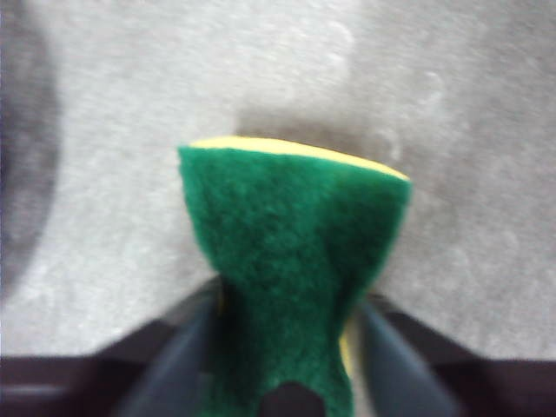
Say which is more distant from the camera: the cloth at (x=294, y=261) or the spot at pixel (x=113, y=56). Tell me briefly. the spot at pixel (x=113, y=56)
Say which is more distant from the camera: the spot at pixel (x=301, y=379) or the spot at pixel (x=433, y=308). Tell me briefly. the spot at pixel (x=433, y=308)
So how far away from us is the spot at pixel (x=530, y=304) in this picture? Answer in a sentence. The camera is 5.0 in from the spot at pixel (x=530, y=304).
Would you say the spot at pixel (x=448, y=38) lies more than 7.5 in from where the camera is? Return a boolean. False
